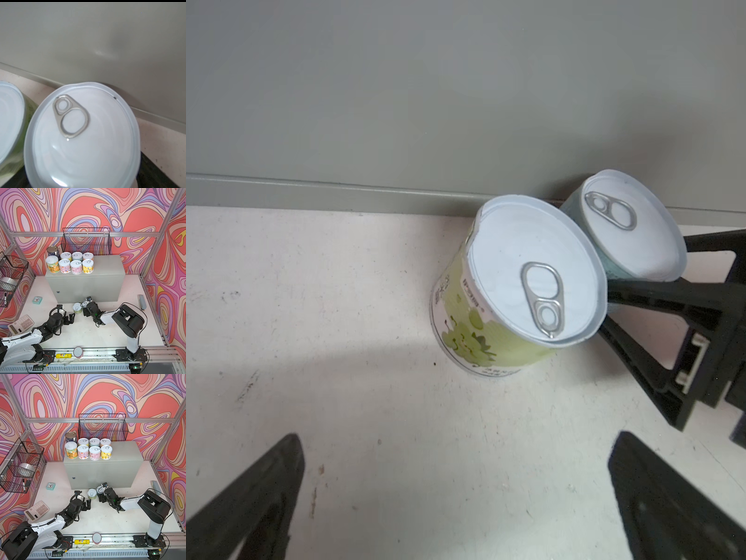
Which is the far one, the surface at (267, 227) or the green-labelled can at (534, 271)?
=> surface at (267, 227)
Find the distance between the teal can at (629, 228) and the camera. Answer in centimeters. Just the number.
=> 18.5
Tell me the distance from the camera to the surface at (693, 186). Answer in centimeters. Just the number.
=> 26.5
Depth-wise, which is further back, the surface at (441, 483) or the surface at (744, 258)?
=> surface at (744, 258)
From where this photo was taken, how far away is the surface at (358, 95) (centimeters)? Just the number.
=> 13.4
